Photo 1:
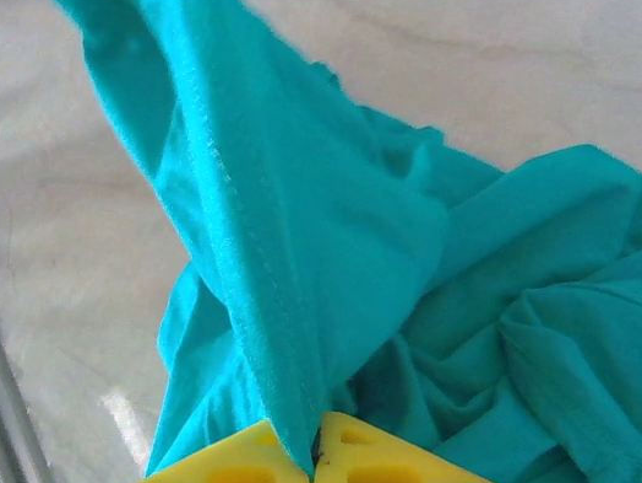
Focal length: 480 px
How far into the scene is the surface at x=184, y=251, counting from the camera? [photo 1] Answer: ~321 mm
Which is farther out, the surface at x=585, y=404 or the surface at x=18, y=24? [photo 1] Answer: The surface at x=18, y=24
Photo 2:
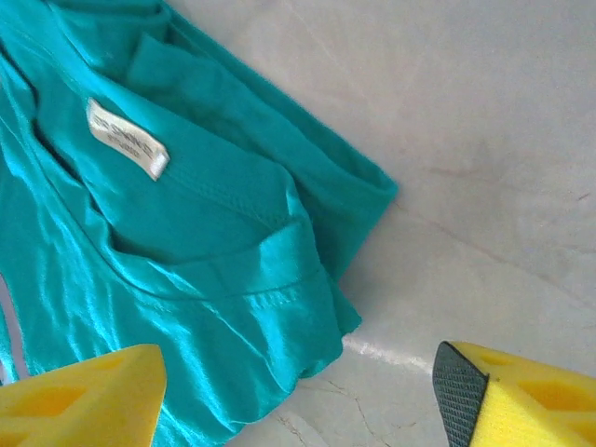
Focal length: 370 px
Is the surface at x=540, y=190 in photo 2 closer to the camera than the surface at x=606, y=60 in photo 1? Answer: Yep
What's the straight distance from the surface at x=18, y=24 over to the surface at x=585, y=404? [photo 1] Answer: ~560 mm
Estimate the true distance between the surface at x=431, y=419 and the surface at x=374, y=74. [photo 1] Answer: ~252 mm
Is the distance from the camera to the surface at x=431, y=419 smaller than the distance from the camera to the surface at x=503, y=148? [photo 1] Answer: Yep
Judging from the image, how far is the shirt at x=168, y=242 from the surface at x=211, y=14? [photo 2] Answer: ~100 mm
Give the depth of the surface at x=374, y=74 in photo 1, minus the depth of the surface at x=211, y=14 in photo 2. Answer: 206 mm
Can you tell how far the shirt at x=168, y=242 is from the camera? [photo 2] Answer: ~146 mm
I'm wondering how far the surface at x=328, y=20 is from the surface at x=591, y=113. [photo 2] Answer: ~92 mm
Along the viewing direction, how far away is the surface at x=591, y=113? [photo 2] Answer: ~108 mm
